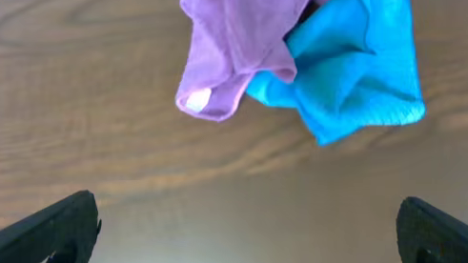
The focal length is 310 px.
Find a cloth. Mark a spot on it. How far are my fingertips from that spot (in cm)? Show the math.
Where the fingertips would meet: at (244, 219), depth ≈ 9.5 cm
Cloth: at (353, 91), depth ≈ 31.2 cm
Ahead = object depth - fingertip depth = 31.2 - 9.5 = 21.7 cm
Right of the fingertips ≈ 10.9 cm
Down from the fingertips ≈ -4.9 cm
Straight-line distance = √(ahead² + right² + down²) = √(21.7² + 10.9² + (-4.9)²) = 24.8 cm
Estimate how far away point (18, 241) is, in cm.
6.4
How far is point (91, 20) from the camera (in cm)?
40.7
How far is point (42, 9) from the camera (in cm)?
41.5
